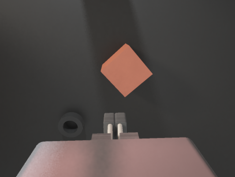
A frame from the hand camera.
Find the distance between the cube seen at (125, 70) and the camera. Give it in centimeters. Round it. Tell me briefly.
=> Looking through the camera, the cube seen at (125, 70) is about 26 centimeters away.
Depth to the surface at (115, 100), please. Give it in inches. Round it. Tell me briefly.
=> The depth of the surface at (115, 100) is 14 inches.
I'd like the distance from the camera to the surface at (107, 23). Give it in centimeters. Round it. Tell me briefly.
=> Measured from the camera, the surface at (107, 23) is 29 centimeters away.
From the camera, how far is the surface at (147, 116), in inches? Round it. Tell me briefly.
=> Seen from the camera, the surface at (147, 116) lies at a depth of 14 inches.
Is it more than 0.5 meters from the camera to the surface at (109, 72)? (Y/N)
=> N
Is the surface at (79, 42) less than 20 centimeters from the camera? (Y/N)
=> N
